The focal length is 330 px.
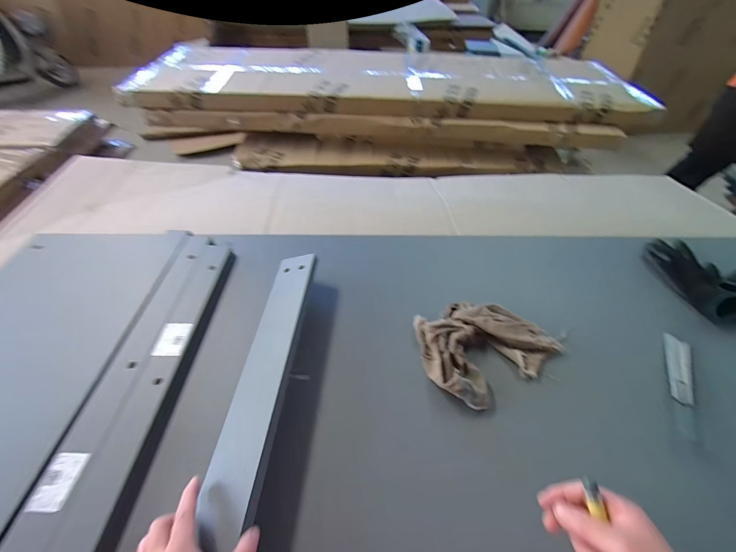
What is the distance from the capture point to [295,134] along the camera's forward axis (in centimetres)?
127.1

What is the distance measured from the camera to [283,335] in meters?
0.497

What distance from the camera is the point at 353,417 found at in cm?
72.3

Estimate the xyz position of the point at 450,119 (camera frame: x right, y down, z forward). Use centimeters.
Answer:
(30.3, -57.2, 121.4)

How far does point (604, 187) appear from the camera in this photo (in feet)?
3.603

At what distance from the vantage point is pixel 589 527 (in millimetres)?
298

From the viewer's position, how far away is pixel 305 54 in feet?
4.841

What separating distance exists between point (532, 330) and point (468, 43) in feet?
8.258

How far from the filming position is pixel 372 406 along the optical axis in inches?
29.05

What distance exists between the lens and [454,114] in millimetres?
1207

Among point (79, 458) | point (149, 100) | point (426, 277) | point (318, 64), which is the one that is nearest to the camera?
point (79, 458)

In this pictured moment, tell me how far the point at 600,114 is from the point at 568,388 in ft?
3.907

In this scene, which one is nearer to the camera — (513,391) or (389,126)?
(513,391)

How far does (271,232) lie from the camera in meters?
0.771

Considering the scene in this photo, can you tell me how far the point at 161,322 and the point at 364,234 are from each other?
450mm

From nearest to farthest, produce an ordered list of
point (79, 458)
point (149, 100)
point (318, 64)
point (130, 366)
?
point (79, 458) → point (130, 366) → point (149, 100) → point (318, 64)

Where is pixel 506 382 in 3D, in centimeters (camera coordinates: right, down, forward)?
(21.4, 16.6, 51.4)

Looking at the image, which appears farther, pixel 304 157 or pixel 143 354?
pixel 304 157

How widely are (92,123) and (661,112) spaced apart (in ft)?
8.556

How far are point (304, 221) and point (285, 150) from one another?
562 millimetres

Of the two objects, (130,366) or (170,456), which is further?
(130,366)

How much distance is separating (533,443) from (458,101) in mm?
1121

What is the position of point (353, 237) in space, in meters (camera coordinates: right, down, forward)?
(-0.034, -0.091, 0.792)
